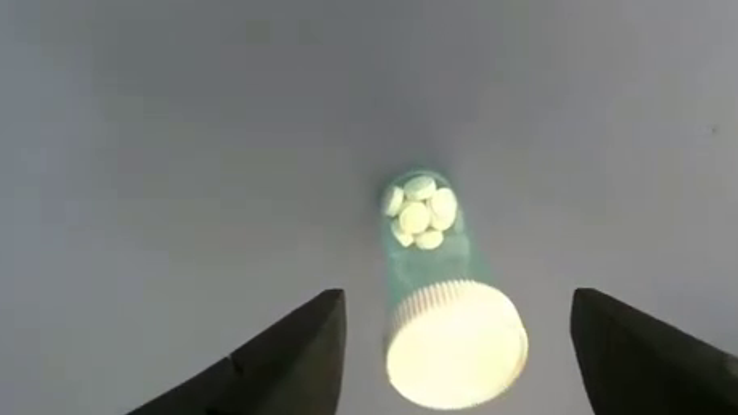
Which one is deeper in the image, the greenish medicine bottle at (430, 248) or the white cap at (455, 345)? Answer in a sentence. From the camera's viewpoint, the farther of the white cap at (455, 345) and the greenish medicine bottle at (430, 248) is the greenish medicine bottle.
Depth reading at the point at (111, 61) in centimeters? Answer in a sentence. The camera sees the point at (111, 61) at a depth of 13.1 cm.
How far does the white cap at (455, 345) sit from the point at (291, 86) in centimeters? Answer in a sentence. The segment joining the point at (291, 86) and the white cap at (455, 345) has a length of 7.6 cm.
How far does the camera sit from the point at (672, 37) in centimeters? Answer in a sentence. From the lens, the point at (672, 37) is about 12.7 cm away.
